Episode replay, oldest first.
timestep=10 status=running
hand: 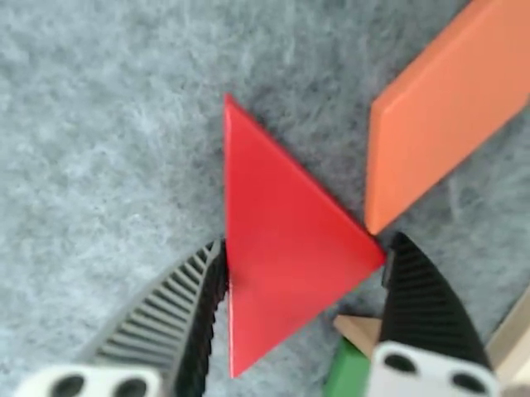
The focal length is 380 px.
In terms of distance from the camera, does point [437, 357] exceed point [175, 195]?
no
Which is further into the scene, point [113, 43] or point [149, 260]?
point [149, 260]
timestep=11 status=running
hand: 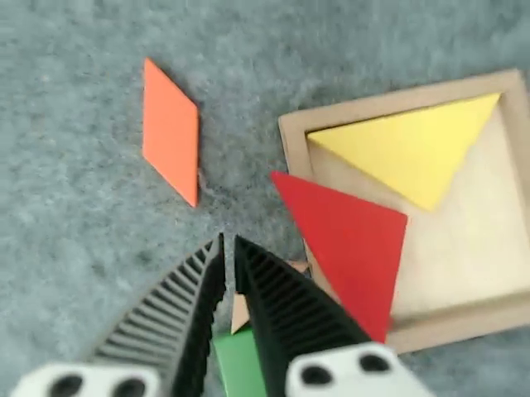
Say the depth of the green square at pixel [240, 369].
around 160 millimetres
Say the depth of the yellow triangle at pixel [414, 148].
around 160 millimetres
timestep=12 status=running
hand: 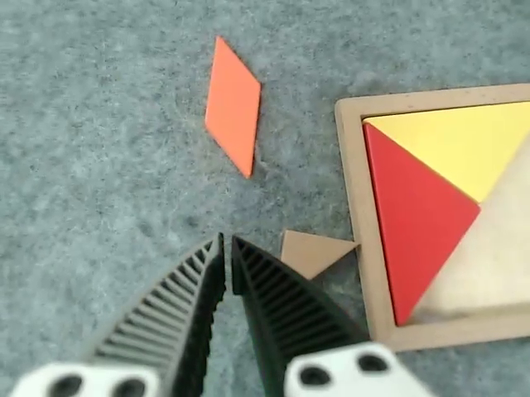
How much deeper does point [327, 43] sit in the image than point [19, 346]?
around 31 millimetres
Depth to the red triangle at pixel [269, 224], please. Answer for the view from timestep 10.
around 111 millimetres
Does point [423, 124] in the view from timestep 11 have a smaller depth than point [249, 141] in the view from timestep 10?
no
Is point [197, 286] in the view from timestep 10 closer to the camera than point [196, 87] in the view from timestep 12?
yes
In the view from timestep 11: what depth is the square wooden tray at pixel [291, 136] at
around 162 millimetres
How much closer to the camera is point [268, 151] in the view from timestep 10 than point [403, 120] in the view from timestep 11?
58 millimetres
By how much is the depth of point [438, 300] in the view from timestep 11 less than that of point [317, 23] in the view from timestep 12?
34 millimetres
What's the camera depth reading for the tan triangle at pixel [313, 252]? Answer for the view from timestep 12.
around 168 millimetres
